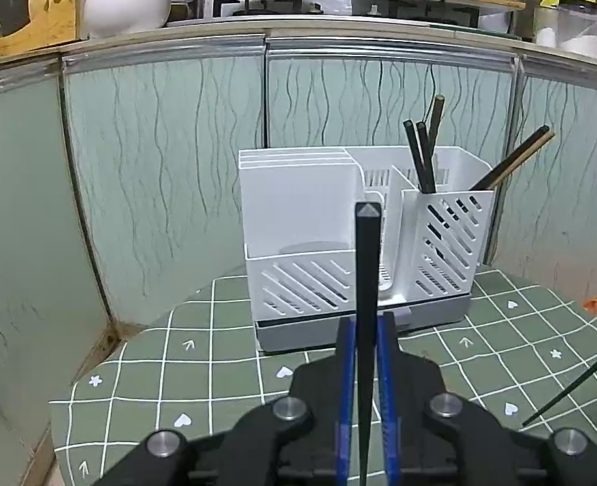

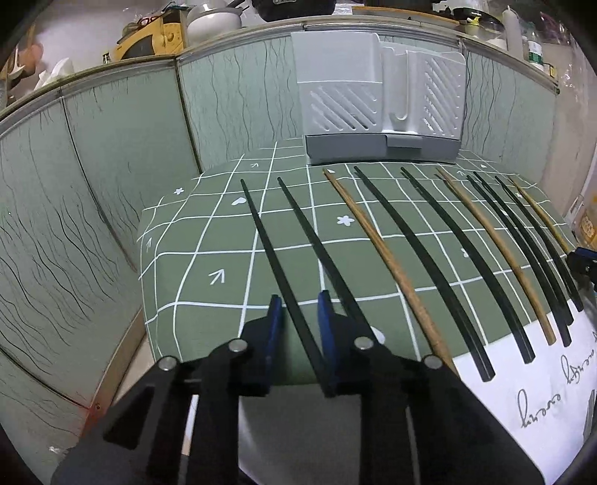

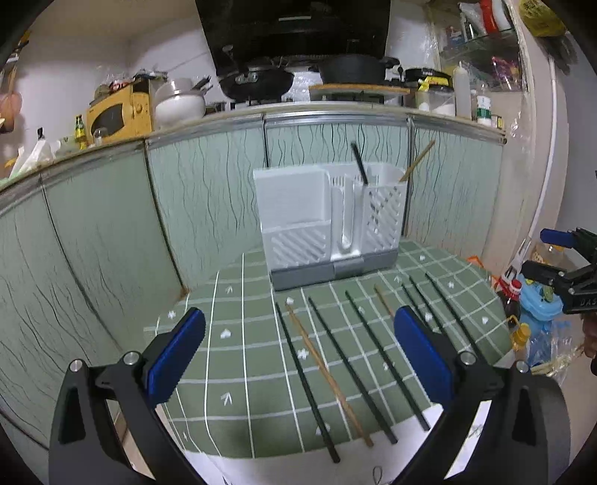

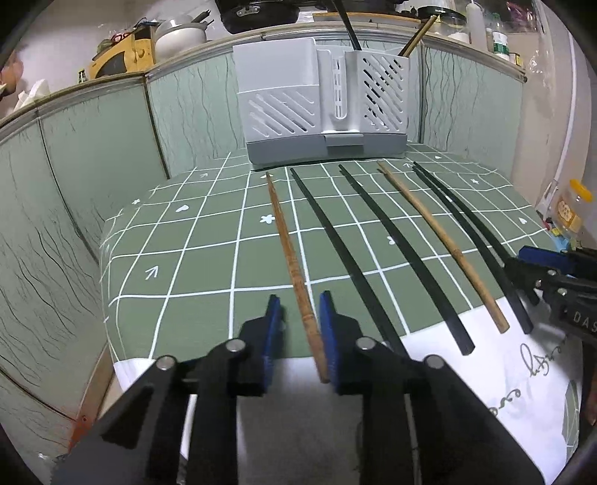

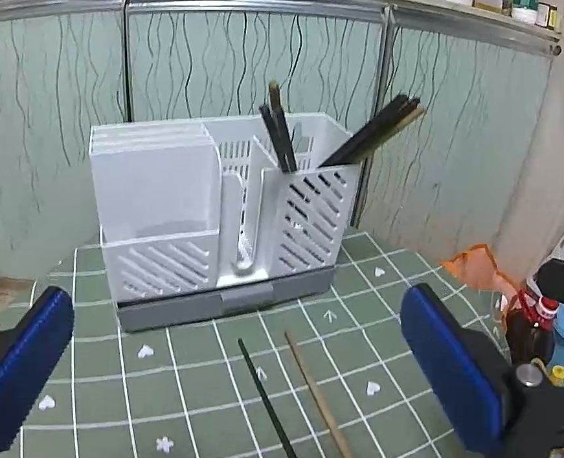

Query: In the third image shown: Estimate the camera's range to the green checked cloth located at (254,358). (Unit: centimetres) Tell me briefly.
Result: 25.8 centimeters.
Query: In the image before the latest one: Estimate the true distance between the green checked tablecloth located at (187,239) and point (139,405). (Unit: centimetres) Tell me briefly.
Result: I get 15.9 centimeters.
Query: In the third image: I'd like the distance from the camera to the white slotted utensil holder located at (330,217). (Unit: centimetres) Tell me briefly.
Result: That's 33.6 centimeters.
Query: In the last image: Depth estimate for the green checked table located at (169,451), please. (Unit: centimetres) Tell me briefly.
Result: I'd say 27.7 centimeters.
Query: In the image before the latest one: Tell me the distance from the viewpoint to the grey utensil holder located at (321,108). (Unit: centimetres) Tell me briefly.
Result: 26.1 centimeters, roughly.
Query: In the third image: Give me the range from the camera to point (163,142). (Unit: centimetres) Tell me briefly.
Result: Approximately 63.0 centimeters.
